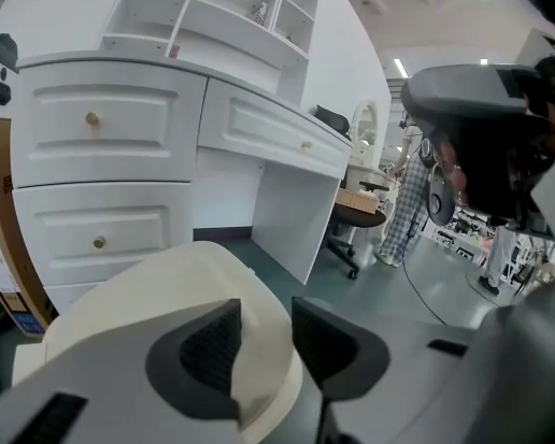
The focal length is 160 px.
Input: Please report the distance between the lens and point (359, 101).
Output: It's about 1424 millimetres away.
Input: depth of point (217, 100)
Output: Its depth is about 261 millimetres.
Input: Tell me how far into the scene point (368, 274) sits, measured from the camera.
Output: About 1082 millimetres from the camera.
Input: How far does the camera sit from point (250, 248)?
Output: It's 1065 millimetres away.
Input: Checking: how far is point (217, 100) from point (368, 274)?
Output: approx 1291 millimetres
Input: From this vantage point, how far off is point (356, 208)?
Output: 891 millimetres, roughly.
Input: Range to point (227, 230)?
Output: Estimated at 1074 millimetres.
